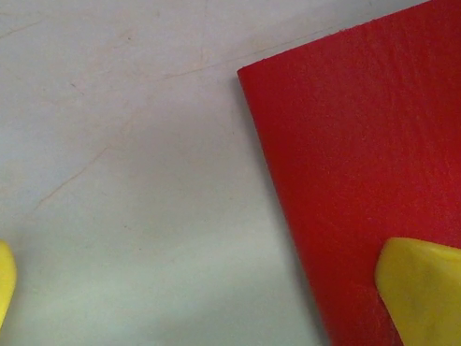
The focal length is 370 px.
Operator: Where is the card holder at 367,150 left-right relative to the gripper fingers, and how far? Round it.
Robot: Right 4 centimetres.
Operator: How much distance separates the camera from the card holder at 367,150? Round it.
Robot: 9 centimetres.
